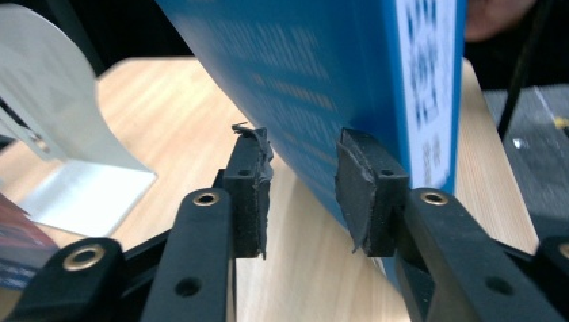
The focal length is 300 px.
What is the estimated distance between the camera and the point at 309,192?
0.916ft

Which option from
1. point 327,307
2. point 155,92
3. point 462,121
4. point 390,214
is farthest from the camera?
point 155,92

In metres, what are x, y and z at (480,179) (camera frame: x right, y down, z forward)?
(0.178, 0.017, 0.265)

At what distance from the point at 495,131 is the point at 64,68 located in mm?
412

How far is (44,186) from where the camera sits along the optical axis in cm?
32.9

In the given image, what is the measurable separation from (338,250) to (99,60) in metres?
1.470

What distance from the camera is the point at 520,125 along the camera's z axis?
3.903 feet

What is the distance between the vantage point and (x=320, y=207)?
0.868 feet

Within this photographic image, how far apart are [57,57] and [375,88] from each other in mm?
262

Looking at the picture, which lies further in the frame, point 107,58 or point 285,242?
point 107,58

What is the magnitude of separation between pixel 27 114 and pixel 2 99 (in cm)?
3.0

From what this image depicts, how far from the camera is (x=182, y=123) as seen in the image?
0.389 m

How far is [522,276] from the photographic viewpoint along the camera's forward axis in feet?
0.166

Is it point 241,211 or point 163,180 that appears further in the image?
point 163,180

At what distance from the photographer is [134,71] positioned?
530 millimetres

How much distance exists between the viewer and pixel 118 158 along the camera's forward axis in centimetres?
32.0

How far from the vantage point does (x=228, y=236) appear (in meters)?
0.062

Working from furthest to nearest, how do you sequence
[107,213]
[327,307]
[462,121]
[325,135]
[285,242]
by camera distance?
[462,121] → [107,213] → [285,242] → [327,307] → [325,135]

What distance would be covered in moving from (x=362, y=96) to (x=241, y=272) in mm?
176

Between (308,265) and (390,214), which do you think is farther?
(308,265)

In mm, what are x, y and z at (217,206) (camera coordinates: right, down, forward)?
(-16, 11, 72)

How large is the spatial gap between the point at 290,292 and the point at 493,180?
20.6 centimetres

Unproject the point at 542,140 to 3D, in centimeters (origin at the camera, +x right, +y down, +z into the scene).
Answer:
(98.5, -8.0, 111.3)
